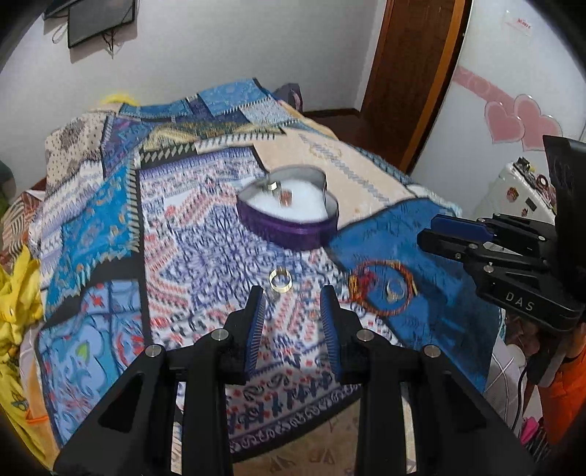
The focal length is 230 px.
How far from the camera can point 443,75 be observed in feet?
2.244

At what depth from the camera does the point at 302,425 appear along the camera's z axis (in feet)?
0.331

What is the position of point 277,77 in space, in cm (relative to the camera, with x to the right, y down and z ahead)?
(-11.8, -114.8, 133.2)

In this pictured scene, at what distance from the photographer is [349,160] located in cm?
32.5

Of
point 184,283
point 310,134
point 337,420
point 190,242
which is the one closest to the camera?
point 337,420

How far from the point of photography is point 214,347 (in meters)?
0.071

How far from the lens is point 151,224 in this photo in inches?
8.43

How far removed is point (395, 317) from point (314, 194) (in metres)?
0.146

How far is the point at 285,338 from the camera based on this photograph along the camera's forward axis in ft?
0.508

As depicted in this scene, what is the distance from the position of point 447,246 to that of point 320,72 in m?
1.894

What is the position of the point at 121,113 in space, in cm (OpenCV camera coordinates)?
(-50.5, -35.8, 43.8)

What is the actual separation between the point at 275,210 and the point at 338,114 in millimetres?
2132

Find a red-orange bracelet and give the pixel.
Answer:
[381, 289]

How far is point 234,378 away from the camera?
6.3 centimetres

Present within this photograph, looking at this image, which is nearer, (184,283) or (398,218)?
(184,283)

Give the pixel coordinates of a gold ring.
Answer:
[281, 280]

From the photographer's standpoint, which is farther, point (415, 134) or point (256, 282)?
point (415, 134)

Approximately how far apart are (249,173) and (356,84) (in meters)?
2.111

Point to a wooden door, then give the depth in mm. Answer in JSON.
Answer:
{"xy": [407, 73], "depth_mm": 1311}

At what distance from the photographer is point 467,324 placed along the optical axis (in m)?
0.158

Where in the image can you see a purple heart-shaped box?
(289, 216)
